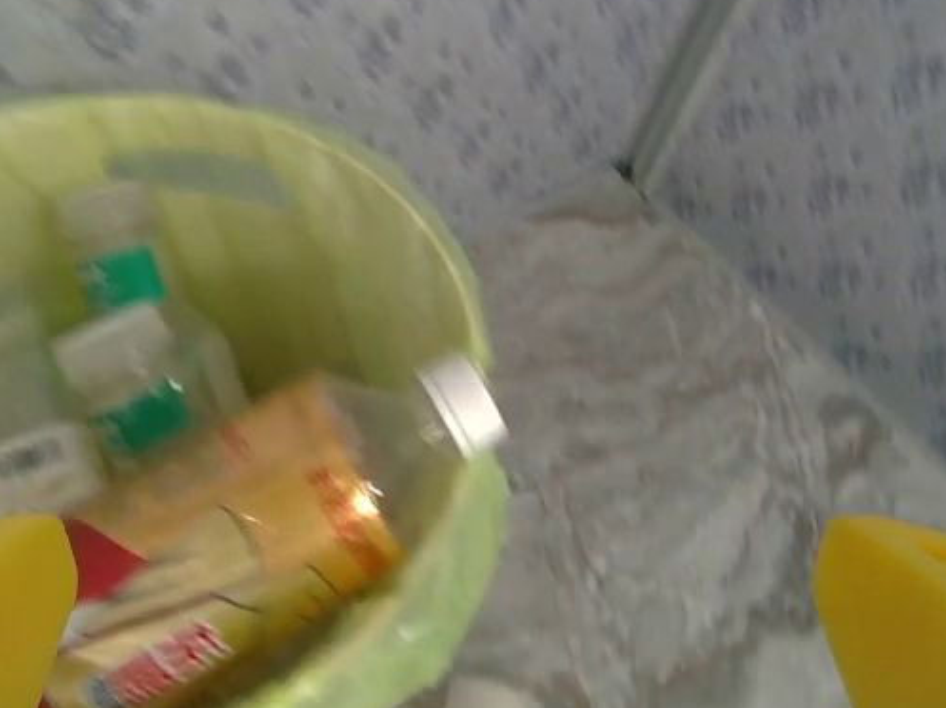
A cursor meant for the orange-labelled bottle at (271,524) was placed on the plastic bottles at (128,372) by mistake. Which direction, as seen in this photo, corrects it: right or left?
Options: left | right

right

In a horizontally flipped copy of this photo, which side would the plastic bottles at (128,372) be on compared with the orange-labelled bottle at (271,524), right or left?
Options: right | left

right

